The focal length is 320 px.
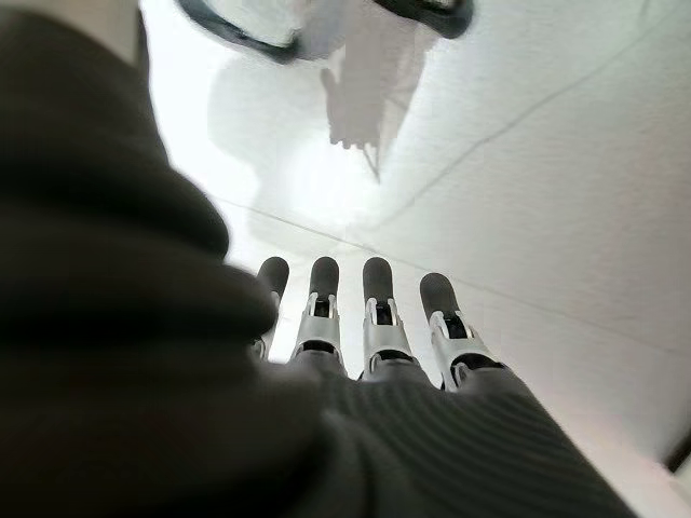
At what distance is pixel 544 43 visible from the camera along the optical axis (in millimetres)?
198

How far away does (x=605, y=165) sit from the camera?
21.4 cm
